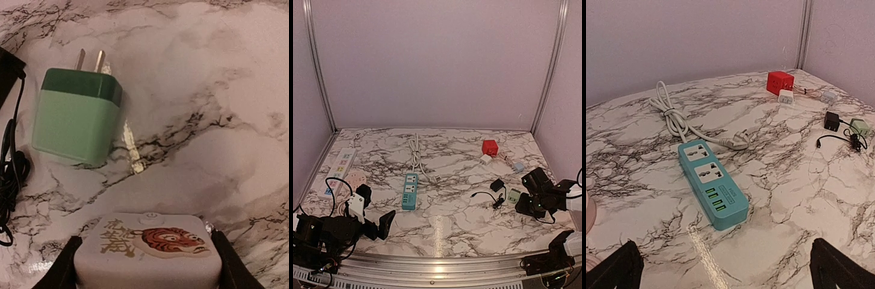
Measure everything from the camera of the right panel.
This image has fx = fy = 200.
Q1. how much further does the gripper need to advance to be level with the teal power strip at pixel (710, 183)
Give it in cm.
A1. 16.9 centimeters

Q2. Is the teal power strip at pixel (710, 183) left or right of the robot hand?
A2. left

